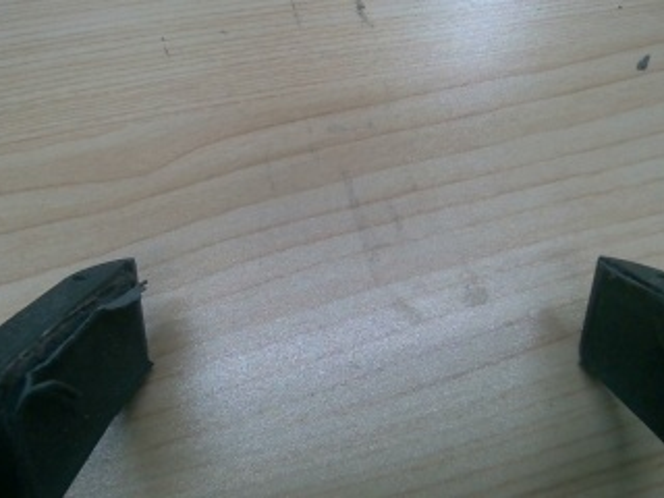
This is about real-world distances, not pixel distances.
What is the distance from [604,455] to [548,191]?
63 millimetres

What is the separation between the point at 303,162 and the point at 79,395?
0.254 ft

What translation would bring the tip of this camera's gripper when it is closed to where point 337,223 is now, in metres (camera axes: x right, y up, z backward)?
(-0.004, 0.014, 0.000)

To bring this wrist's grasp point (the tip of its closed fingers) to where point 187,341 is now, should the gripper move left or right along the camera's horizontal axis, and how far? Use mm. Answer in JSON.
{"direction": "left", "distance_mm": 38}

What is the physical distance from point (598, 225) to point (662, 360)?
5.5 cm

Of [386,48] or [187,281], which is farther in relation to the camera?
[386,48]

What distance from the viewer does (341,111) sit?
0.13 meters

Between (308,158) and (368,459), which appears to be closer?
(368,459)

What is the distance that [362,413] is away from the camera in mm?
96

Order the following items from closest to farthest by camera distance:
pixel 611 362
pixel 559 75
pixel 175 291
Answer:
pixel 611 362, pixel 175 291, pixel 559 75

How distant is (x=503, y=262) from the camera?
11.1 centimetres

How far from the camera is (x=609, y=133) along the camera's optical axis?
0.13m

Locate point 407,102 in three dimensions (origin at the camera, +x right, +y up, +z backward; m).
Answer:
(0.022, 0.042, -0.131)

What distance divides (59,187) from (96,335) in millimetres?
63

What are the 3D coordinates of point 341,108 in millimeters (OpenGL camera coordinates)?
(3, 40, -129)

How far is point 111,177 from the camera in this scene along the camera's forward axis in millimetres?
117

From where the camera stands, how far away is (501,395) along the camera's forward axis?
9.8cm

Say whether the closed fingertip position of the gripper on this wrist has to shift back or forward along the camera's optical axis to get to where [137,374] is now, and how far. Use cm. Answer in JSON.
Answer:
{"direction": "back", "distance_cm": 2.7}

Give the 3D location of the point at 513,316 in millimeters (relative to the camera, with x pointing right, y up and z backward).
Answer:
(42, -16, -106)

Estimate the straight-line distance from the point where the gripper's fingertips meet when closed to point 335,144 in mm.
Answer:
38

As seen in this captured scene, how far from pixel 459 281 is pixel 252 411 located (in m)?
0.06

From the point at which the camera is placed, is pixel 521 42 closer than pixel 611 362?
No

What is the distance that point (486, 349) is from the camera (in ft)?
0.34

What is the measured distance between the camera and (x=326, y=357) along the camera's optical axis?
0.10 m

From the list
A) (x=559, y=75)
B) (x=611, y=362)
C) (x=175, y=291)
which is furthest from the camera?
(x=559, y=75)

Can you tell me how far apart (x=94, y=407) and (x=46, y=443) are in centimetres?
1.1

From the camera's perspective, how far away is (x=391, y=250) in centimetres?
11.2
